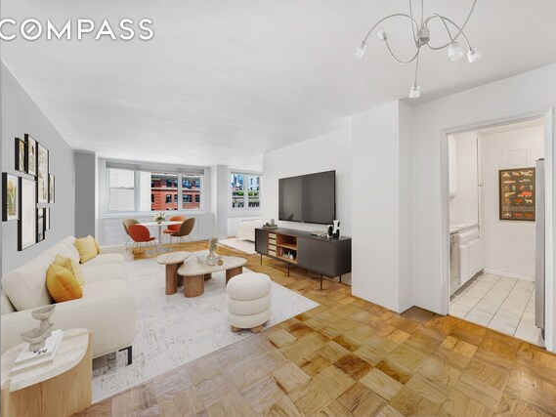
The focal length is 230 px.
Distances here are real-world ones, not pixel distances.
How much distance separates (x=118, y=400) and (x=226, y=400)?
717 millimetres

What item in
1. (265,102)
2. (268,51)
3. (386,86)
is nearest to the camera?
(268,51)

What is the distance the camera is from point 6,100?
2.14 m

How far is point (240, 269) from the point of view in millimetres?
3657

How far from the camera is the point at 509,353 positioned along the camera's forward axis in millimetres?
1949

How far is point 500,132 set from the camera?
3.88 meters

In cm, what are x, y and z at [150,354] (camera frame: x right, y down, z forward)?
(-110, 128, 213)

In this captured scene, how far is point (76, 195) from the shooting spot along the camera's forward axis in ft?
18.3

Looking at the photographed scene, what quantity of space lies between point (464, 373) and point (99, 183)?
8.34m

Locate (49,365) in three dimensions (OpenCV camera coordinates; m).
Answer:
(-1.22, 0.84, 1.33)

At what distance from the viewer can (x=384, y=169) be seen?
284cm

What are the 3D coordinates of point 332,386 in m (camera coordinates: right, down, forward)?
(0.41, 1.29, 1.68)

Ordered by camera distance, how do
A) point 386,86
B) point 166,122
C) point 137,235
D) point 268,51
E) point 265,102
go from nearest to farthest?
point 268,51 < point 386,86 < point 265,102 < point 166,122 < point 137,235

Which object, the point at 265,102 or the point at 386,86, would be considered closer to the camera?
the point at 386,86

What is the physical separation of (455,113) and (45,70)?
13.4 ft

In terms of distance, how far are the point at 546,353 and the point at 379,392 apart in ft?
5.45

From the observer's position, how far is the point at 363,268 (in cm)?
311

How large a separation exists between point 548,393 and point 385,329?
3.76 ft

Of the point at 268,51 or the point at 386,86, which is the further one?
the point at 386,86

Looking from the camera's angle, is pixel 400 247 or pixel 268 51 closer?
pixel 268 51

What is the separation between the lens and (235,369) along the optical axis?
1.89 m

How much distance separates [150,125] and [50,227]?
2004mm

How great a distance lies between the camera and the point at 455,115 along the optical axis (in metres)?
2.52
